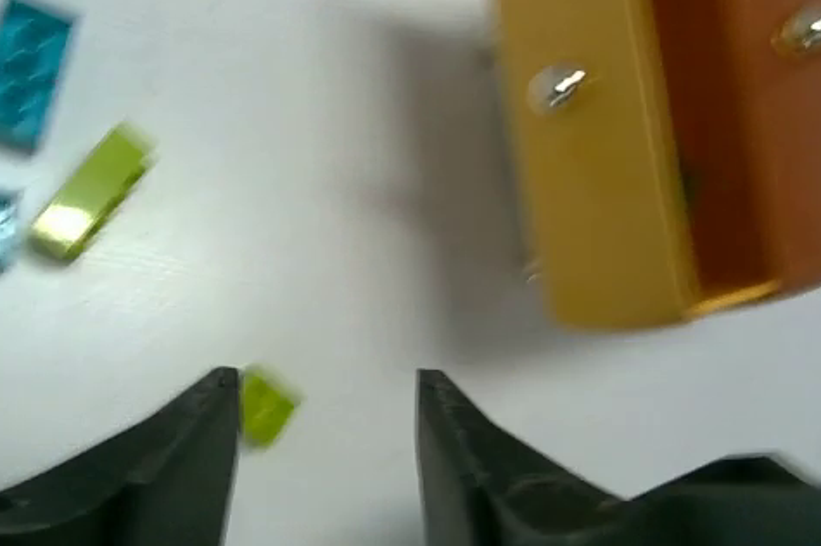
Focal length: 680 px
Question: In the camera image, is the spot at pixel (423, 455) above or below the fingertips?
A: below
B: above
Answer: A

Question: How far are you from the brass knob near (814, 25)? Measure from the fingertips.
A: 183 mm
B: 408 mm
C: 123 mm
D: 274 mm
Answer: D

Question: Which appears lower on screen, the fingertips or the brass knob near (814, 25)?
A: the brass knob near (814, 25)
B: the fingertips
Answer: B

